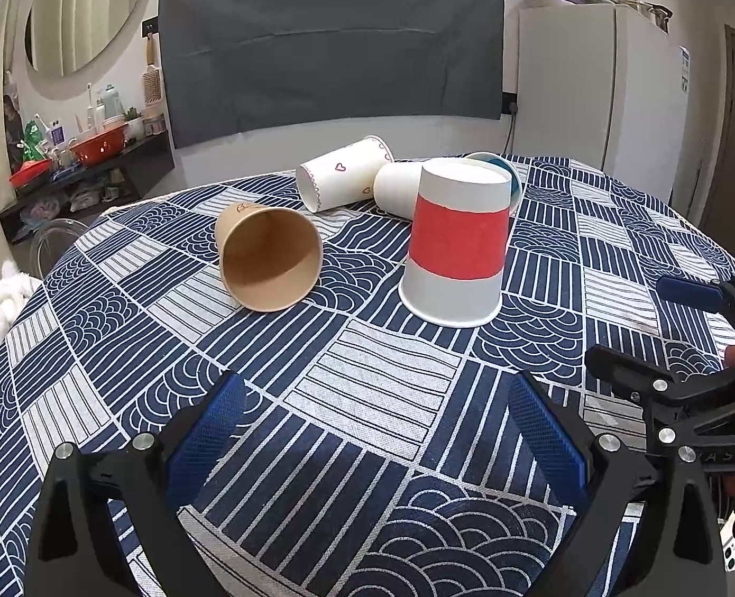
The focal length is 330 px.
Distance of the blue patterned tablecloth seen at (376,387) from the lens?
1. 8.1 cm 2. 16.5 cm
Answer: 2.
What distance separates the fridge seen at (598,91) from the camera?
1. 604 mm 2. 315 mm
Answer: 1.
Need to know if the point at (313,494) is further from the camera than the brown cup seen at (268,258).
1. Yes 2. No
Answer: 2.
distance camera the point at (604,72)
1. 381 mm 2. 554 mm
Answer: 2.
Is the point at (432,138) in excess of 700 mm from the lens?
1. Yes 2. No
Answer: 1.
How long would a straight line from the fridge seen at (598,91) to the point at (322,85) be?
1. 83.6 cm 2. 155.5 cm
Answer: 1.
